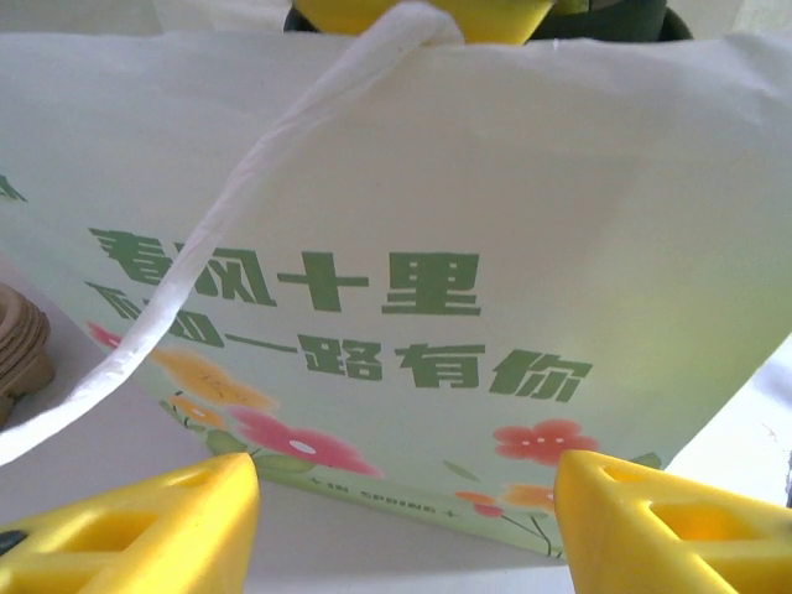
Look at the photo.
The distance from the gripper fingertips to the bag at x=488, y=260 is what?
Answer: 44 millimeters
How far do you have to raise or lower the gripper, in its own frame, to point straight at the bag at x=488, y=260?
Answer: up by 41 millimeters
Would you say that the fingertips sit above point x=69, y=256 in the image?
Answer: no
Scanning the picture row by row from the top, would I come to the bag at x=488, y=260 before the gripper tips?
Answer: yes
